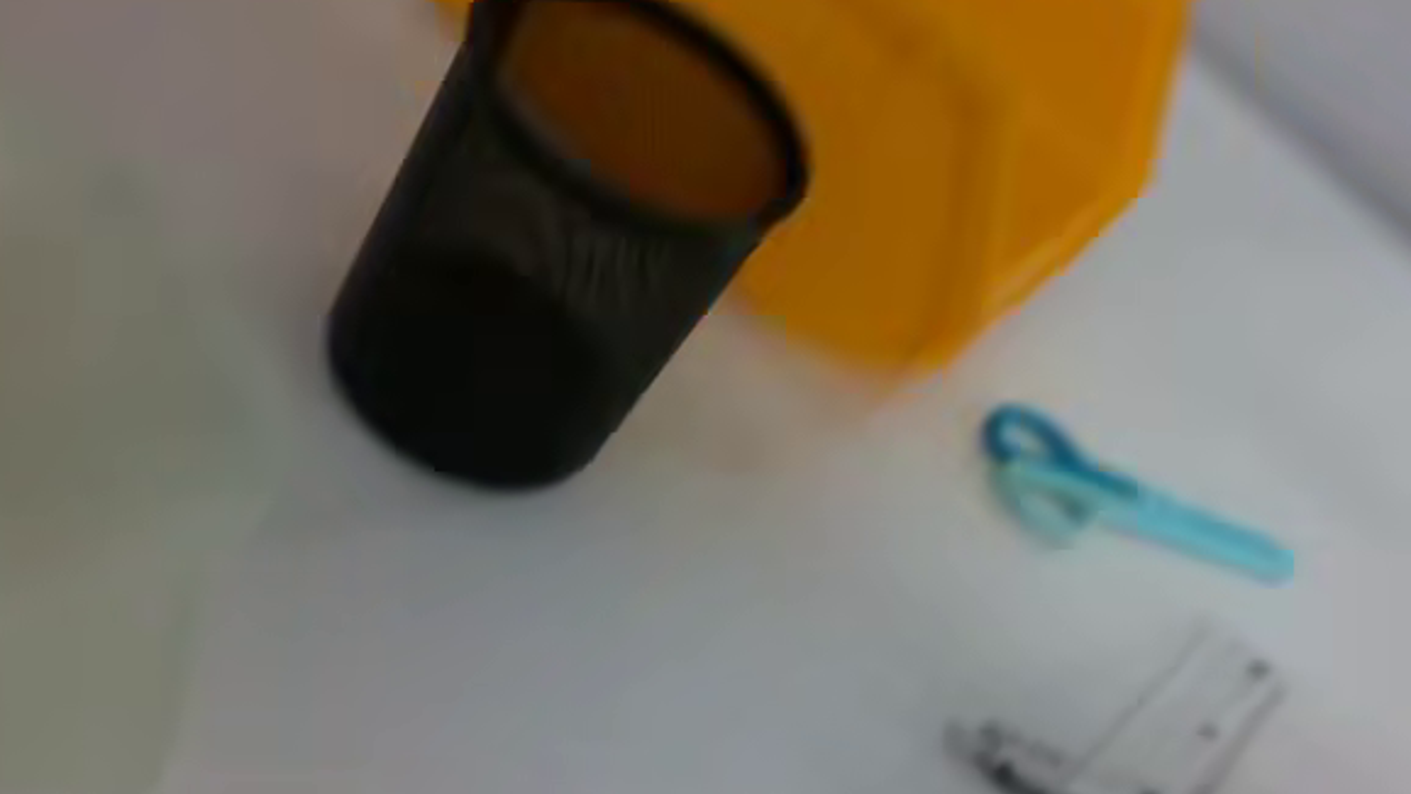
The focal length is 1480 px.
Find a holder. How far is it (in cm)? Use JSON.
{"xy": [557, 235], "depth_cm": 31.4}
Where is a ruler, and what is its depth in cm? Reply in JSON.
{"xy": [1158, 761], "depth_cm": 41.4}
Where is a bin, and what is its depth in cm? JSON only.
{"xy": [923, 67], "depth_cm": 38.4}
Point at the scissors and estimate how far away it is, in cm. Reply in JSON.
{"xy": [1131, 509], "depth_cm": 47.7}
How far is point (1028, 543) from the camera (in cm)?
45.7
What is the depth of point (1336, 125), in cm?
76.0
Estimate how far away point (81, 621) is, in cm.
30.0
